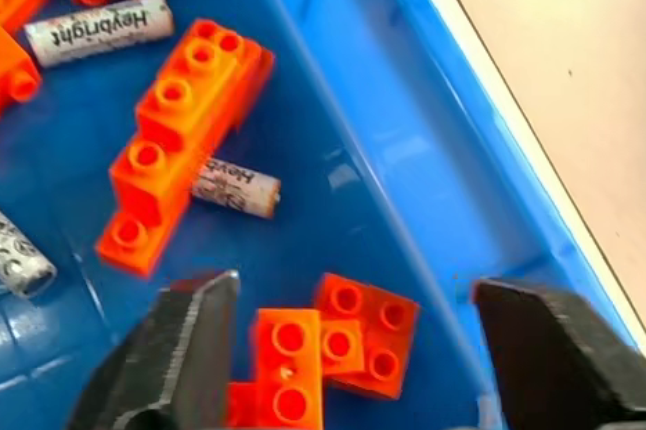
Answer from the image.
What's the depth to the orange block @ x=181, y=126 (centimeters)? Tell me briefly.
The orange block @ x=181, y=126 lies at roughly 15.7 centimeters from the camera.
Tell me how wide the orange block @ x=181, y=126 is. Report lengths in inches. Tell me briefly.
Side to side, the width of the orange block @ x=181, y=126 is about 0.9 inches.
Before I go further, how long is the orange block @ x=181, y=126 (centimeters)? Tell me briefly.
The actual length of the orange block @ x=181, y=126 is close to 8.3 centimeters.
